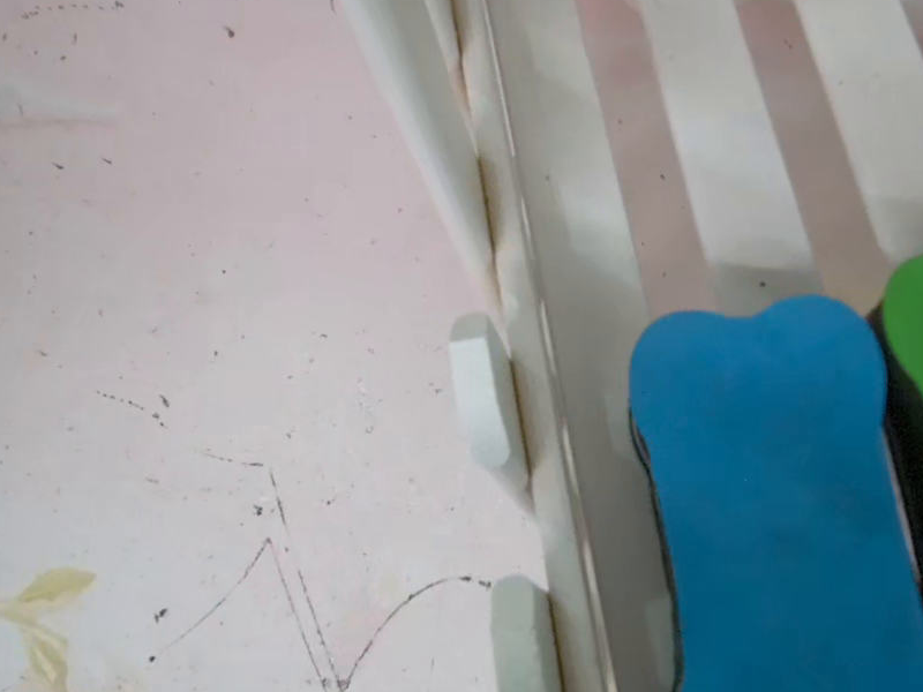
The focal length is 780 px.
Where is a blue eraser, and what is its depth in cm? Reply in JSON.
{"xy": [786, 555], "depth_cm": 10.9}
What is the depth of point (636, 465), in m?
0.135
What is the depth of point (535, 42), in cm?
16.7
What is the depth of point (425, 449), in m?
0.281
